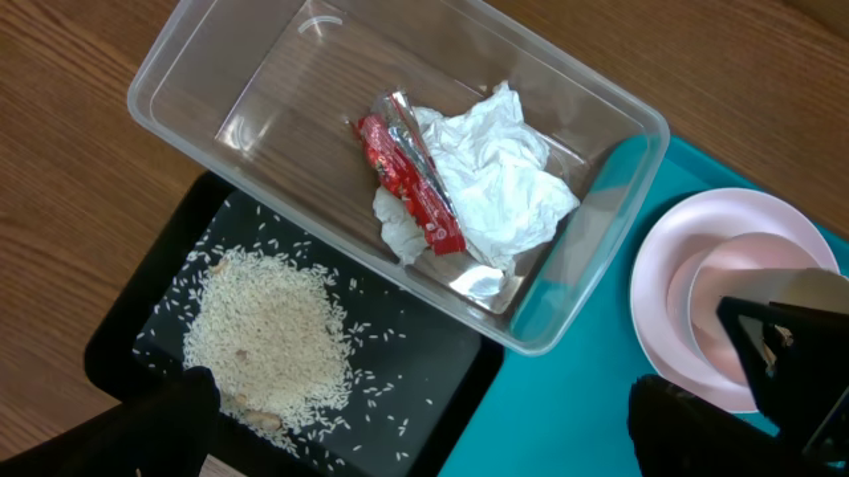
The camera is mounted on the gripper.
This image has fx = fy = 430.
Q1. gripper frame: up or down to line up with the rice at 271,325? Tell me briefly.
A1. Move the gripper down.

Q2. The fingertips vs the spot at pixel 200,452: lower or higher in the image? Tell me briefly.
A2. The fingertips are higher in the image.

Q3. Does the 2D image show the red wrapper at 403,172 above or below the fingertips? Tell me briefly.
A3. In the 2D image, the red wrapper at 403,172 is above the fingertips.

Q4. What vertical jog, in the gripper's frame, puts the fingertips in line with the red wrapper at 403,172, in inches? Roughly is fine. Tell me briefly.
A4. Move the gripper 1 in down.

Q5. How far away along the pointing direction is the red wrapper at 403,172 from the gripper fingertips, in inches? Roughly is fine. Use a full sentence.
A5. The gripper's remaining advance to be level with the red wrapper at 403,172 is 10 in.

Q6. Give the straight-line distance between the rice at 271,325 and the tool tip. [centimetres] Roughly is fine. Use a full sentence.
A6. Right now, the rice at 271,325 is 29 cm from the gripper tips.

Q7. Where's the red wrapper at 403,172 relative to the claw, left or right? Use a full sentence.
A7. Measured against the claw, the red wrapper at 403,172 lies left.

